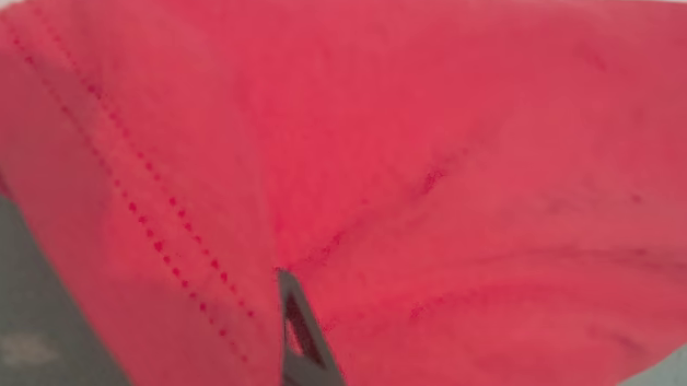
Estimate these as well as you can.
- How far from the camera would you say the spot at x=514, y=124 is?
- 6.7 in
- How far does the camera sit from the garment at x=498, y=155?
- 6.5 in
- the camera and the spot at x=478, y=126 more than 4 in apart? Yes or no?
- yes
